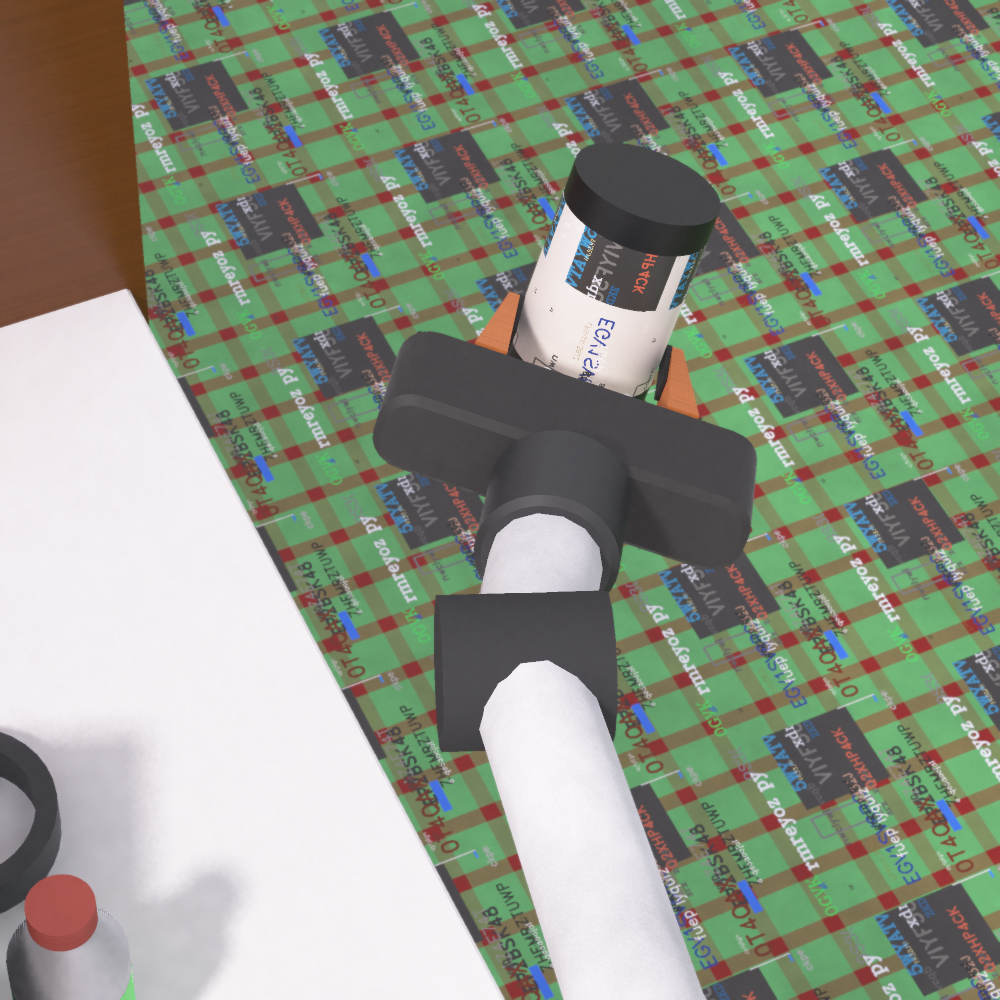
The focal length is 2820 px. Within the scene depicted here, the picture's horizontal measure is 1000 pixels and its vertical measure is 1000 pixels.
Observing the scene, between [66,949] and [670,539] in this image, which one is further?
[66,949]

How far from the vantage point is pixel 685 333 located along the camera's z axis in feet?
9.144

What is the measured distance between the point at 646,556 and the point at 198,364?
0.482m

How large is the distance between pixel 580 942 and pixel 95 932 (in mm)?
383

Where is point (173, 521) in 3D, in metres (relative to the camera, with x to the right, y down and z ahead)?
(-0.173, 0.011, 1.495)

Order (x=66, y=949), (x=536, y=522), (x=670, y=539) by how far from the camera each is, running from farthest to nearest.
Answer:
(x=66, y=949) → (x=670, y=539) → (x=536, y=522)

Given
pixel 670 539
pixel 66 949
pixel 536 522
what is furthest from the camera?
pixel 66 949

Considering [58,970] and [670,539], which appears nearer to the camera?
[670,539]

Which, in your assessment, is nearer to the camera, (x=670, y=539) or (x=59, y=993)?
(x=670, y=539)

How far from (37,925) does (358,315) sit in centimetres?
164.1

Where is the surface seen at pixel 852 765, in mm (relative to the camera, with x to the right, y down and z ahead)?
(311, 234, 2482)

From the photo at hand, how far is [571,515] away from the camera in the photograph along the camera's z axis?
40.83 inches

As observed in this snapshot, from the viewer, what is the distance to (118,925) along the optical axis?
4.034 ft

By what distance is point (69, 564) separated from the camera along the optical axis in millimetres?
1475

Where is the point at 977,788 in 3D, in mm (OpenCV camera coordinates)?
(419, 253, 2473)

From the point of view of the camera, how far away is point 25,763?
4.490 ft

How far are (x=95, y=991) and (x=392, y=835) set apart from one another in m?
0.217

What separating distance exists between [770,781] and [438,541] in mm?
389

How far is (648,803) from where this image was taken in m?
2.449

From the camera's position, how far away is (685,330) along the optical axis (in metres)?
2.789

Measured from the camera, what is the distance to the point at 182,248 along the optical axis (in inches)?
111.30

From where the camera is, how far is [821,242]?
287.2 centimetres

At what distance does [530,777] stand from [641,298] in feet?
0.958
